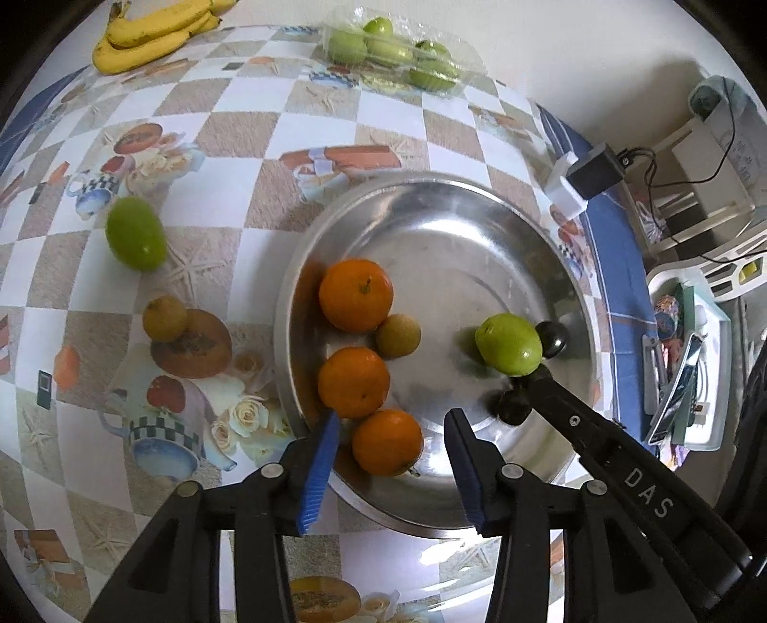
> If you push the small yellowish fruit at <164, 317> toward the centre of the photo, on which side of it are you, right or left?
Left.
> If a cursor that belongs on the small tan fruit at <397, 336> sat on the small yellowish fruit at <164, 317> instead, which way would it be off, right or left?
Left.
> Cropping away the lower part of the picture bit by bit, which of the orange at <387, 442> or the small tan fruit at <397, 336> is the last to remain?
The small tan fruit.
